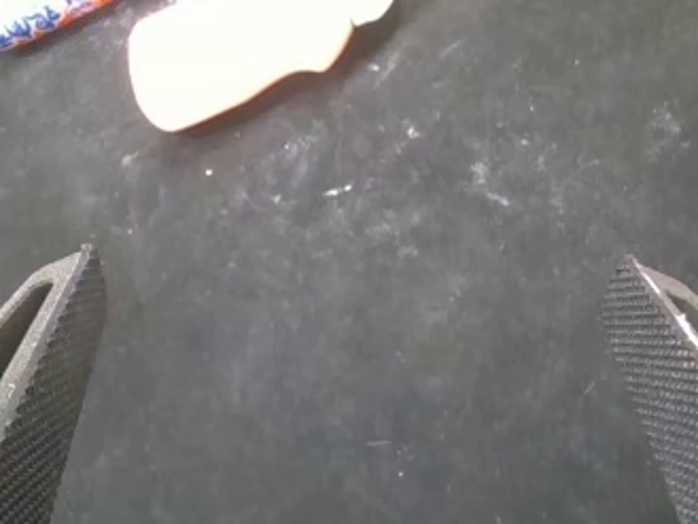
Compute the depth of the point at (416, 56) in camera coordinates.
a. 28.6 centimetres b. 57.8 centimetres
a. 28.6 centimetres

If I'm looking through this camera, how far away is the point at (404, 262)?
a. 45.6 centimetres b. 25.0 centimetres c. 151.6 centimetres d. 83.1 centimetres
b. 25.0 centimetres

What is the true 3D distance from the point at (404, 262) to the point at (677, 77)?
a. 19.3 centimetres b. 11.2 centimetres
b. 11.2 centimetres

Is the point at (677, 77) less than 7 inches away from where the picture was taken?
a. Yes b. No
b. No

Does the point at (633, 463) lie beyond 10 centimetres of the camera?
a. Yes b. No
a. Yes

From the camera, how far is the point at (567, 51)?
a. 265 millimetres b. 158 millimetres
a. 265 millimetres

